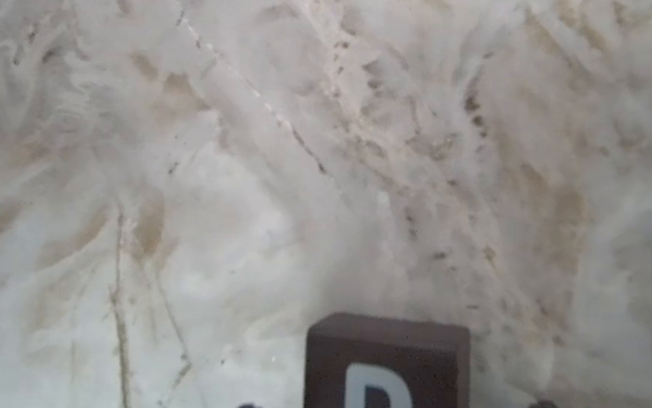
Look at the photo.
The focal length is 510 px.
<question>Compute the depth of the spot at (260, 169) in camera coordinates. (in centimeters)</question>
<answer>12.7 centimeters or so.</answer>
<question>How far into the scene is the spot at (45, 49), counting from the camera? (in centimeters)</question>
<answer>It's about 15.7 centimeters away.</answer>
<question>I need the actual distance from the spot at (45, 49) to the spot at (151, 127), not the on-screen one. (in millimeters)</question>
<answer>approx 45 millimeters</answer>
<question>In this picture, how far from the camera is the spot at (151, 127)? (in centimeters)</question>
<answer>About 14.1 centimeters from the camera.</answer>
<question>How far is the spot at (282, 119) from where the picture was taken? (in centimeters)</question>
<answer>Somewhere near 12.4 centimeters.</answer>
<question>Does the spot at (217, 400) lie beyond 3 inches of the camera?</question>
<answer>Yes.</answer>
